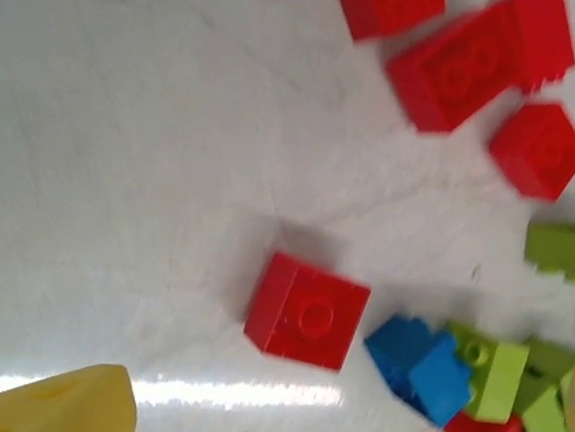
Prompt: In this photo, which way should my eyes move to go from the green brick @ (538, 409) to the blue brick @ (417, 364), left or right?
Response: left

Prompt: Which thirds line could the blue brick @ (417, 364) reach without crossing the centre of the frame: left or right?
Response: right

Prompt: If the gripper moved a little to the right in this view, would it get closer to the lime green lego @ (496, 361)?
Response: yes

Prompt: If the image gets a direction arrow showing which way the lime green lego @ (496, 361) must move to reach the gripper, does it point left or right?
Response: left

